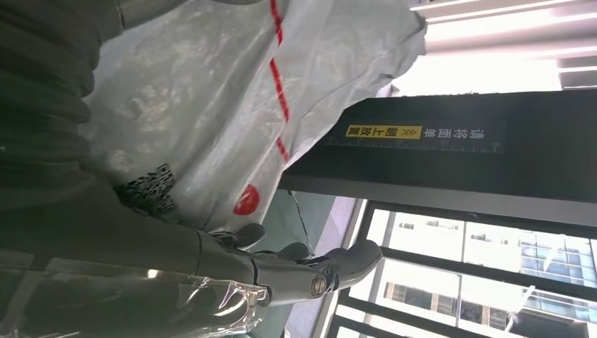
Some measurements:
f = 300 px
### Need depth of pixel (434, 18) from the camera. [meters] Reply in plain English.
I'd say 2.646 m.

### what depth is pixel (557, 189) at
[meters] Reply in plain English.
0.221 m from the camera.

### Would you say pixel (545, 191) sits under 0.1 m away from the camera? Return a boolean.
False

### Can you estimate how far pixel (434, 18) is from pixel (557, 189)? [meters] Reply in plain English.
Close to 2.966 m.

